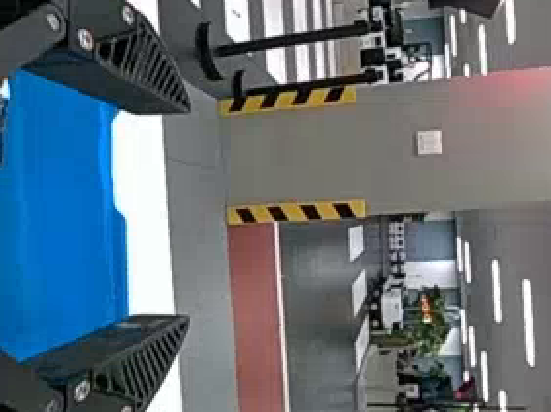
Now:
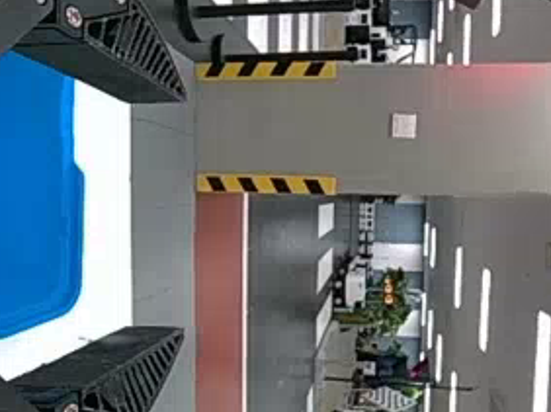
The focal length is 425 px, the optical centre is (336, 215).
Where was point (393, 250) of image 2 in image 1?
[426, 268]
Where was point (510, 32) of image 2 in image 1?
[527, 38]
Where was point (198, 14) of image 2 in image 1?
[218, 53]
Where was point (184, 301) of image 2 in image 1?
[223, 332]
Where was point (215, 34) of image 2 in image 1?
[236, 70]
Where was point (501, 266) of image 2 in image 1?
[542, 277]
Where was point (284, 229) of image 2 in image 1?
[315, 255]
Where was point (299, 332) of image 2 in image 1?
[339, 357]
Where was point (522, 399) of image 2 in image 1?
out of view
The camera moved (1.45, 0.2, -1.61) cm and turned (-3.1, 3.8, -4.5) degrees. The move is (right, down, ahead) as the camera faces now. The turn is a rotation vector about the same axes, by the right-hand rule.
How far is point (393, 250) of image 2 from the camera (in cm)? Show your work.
Same point in image 1: (426, 268)
Lens distortion: small
With the camera's turn undone = (426, 268) rotated by (3.1, -3.8, 4.5) degrees = (393, 250)
Shift in x = 393 - 393 = 0 px, too small to triangulate
Depth ≈ 1406.9 cm
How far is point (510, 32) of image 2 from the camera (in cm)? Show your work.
Same point in image 1: (527, 38)
Lens distortion: small
With the camera's turn undone = (527, 38) rotated by (3.1, -3.8, 4.5) degrees = (512, 30)
Shift in x = 512 - 510 = 2 px, too small to triangulate
Depth ≈ 556.2 cm
